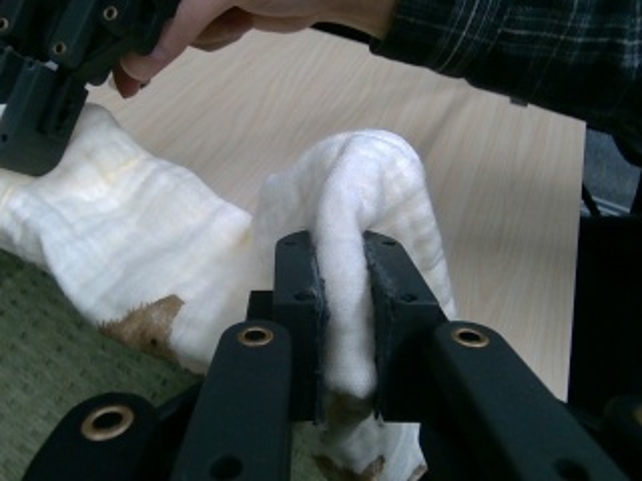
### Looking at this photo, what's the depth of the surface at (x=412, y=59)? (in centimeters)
about 22.5 cm

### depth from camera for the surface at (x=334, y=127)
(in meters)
about 0.493 m

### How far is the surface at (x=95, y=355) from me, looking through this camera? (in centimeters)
about 28.9 cm

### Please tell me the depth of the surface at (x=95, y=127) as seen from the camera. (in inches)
about 6.5 in

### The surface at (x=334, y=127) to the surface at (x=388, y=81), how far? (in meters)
about 0.134 m

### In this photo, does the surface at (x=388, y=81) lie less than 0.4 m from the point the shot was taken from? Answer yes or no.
no

